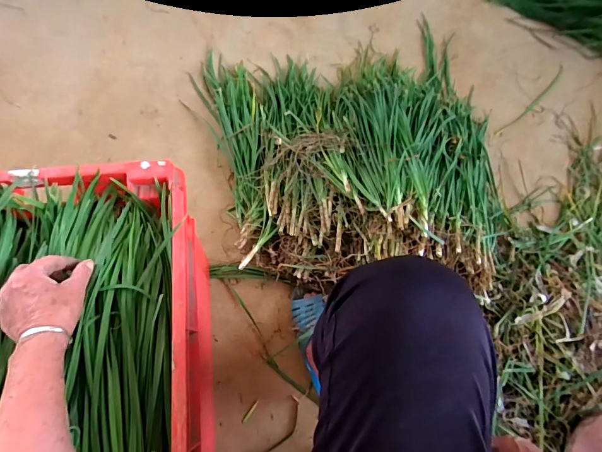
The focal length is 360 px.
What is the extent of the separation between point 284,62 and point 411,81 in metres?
0.375

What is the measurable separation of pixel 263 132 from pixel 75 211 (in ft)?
1.569

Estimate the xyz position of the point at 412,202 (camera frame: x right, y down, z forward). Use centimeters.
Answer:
(21.3, -4.4, 68.1)

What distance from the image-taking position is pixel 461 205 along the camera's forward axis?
2.367ft

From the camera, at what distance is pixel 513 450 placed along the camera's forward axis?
1.594 ft

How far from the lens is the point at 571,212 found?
907 millimetres

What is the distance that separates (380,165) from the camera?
2.400 feet

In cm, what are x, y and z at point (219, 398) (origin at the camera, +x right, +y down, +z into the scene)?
(-16.0, 33.8, 70.0)

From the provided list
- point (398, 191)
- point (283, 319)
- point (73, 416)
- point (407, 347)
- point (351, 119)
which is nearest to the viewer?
point (407, 347)

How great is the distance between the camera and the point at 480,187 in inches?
31.01

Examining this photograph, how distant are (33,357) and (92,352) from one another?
0.094 meters

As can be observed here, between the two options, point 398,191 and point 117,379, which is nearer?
point 117,379

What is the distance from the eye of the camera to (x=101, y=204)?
0.533 m

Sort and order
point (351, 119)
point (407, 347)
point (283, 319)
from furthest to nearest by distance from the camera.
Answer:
point (351, 119) → point (283, 319) → point (407, 347)

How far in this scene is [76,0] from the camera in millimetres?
1084

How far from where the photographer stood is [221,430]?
0.681m

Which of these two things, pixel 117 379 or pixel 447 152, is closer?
pixel 117 379

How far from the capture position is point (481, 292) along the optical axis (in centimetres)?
65.8

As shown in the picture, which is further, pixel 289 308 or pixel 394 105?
pixel 394 105

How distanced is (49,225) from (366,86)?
77.9cm

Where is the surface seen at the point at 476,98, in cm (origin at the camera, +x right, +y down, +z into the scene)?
(51.7, -37.6, 105.0)

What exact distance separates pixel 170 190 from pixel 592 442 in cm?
83.6

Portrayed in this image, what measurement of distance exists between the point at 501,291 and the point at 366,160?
0.393m
